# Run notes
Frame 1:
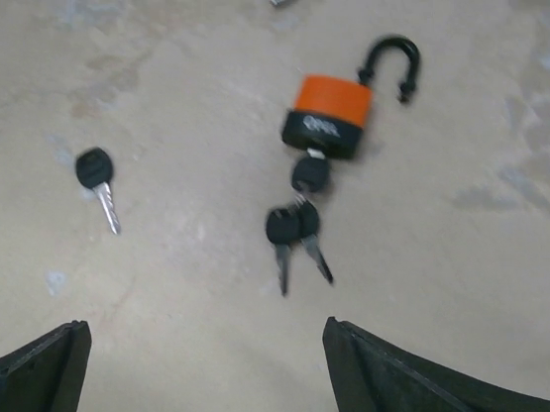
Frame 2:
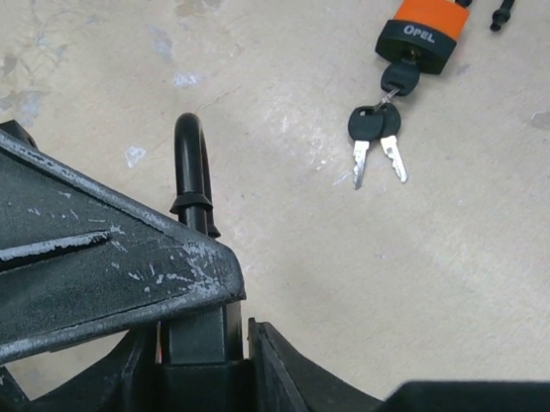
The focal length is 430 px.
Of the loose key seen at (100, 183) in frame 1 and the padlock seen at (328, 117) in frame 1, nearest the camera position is the padlock.
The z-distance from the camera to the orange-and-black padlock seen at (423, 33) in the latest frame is 26.8 centimeters.
